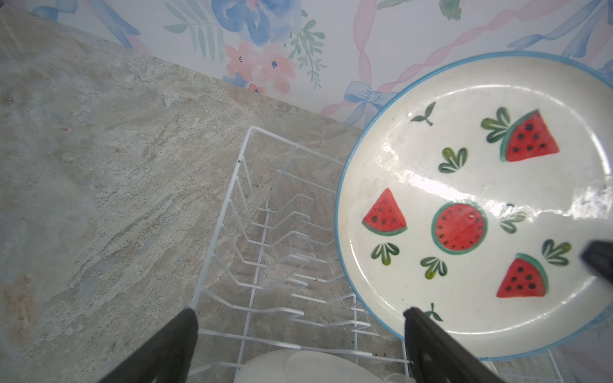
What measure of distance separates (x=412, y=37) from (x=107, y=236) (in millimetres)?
573

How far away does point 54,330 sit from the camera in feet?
0.65

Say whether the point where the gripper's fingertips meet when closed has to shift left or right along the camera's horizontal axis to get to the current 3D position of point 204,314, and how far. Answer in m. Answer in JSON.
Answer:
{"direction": "left", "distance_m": 0.113}

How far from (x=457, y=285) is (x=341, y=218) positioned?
0.11m

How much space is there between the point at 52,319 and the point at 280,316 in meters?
0.23

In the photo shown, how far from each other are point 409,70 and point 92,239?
60.1 centimetres

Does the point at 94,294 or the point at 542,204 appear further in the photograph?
the point at 94,294

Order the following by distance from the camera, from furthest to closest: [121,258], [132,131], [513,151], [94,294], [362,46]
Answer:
[362,46] → [132,131] → [121,258] → [94,294] → [513,151]

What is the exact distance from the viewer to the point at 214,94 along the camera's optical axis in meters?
0.42

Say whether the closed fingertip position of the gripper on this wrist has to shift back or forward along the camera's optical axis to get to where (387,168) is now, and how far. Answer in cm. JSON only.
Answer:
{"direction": "forward", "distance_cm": 7.2}

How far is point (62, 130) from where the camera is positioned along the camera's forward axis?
0.929ft

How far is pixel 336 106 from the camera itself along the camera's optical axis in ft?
1.72

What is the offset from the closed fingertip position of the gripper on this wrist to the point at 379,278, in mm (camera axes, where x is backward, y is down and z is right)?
(-83, 12, 65)

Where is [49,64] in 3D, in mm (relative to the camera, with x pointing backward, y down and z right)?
(-317, -185, -374)

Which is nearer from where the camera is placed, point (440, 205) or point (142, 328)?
point (440, 205)

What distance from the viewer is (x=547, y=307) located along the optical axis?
16.4 centimetres

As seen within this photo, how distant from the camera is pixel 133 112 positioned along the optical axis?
334mm

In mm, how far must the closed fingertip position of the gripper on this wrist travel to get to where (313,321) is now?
232

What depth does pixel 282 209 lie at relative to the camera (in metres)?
0.36

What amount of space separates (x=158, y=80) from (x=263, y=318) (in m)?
0.41

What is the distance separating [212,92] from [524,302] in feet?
1.66

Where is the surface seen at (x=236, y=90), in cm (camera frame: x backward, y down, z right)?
(-44.5, -20.6, -13.5)

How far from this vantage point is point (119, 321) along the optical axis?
0.22m

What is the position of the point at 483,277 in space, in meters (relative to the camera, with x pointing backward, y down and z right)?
(-0.171, 0.060, 0.146)

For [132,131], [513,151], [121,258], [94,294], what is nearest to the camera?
[513,151]

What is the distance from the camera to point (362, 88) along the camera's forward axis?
1.619ft

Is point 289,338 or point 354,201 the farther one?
point 289,338
